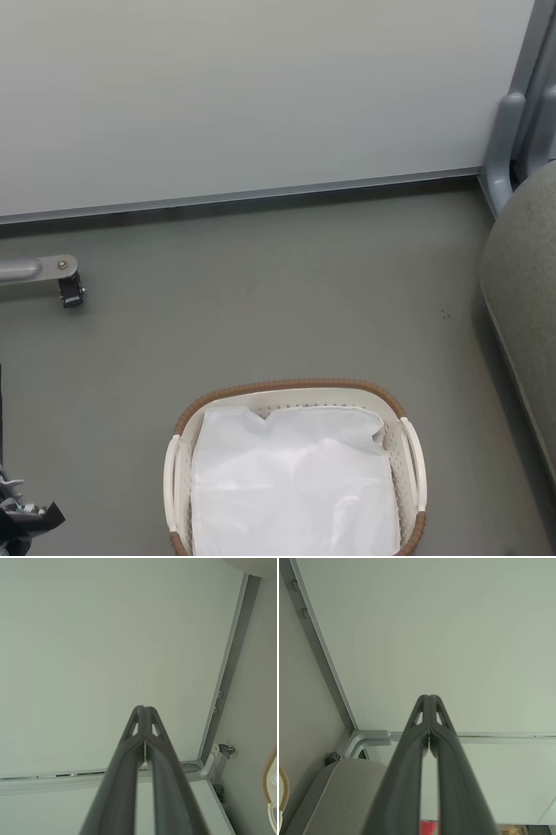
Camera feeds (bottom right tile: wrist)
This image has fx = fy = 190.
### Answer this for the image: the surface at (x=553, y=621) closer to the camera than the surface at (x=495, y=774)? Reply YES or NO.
YES

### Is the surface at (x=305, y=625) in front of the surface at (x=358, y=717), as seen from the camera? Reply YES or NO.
YES

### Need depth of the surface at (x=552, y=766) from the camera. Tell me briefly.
It's roughly 92.3 cm from the lens.

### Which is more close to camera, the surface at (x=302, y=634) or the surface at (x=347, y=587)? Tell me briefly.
Pretty sure it's the surface at (x=347, y=587).

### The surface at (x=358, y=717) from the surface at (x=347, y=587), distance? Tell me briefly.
It comes to 54.4 cm.

